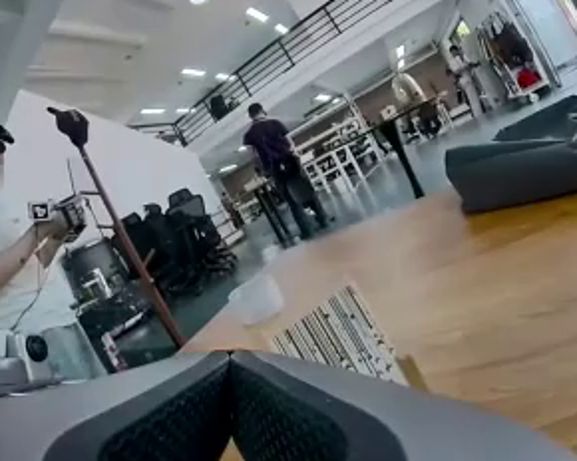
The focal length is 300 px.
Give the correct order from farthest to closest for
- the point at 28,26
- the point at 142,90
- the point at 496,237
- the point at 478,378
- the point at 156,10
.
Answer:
the point at 142,90, the point at 156,10, the point at 28,26, the point at 496,237, the point at 478,378

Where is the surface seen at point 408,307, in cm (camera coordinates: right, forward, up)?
(16.3, 40.2, -10.4)

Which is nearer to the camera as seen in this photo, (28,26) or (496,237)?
(496,237)

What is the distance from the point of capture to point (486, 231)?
18.41 inches

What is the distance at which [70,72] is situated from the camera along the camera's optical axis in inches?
183.88

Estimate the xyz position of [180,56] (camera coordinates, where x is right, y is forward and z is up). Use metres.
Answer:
(-2.269, 5.584, 3.803)

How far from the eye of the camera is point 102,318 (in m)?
1.290

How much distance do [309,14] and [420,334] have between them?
260.11 inches

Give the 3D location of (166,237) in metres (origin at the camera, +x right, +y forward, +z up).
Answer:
(-1.289, 3.013, -0.091)

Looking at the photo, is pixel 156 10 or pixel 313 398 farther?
pixel 156 10

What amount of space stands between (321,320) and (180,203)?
3.392 meters

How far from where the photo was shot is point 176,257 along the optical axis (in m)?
3.055

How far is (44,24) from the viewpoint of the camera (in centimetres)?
122.8

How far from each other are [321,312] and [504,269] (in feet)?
0.904

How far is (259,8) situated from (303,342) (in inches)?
272.25

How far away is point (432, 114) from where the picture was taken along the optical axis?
5.843 metres

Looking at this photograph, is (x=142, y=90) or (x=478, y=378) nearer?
(x=478, y=378)

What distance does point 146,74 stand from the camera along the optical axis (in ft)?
18.206

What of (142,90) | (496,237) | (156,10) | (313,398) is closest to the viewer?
(313,398)

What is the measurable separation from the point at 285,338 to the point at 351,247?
0.534 metres

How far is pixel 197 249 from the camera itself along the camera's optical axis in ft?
11.029

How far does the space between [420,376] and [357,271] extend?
0.358 metres

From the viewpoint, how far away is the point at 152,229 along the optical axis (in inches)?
113.70
